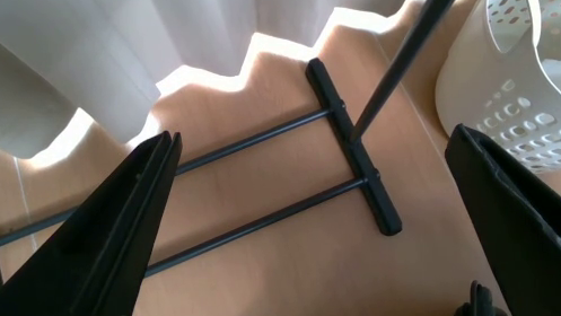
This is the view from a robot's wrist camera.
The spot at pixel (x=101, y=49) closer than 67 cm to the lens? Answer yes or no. Yes.
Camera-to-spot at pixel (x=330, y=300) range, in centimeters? 68.8 cm.
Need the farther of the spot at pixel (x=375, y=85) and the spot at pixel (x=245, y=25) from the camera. The spot at pixel (x=375, y=85).
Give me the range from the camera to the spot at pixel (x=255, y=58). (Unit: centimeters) 82.2 cm.
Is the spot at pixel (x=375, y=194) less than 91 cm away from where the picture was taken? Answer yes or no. Yes.
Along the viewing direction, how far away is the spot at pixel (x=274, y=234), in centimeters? 72.0 cm.
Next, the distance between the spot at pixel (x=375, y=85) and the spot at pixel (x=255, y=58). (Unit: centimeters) 27.2 cm.
